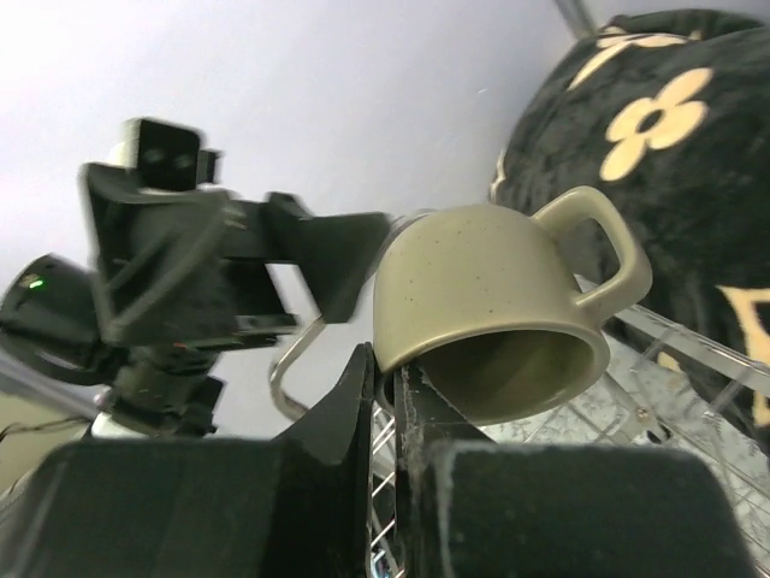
width (the mug at column 479, row 300): 7 centimetres.
the mug at column 479, row 300 range from camera: 11 centimetres.
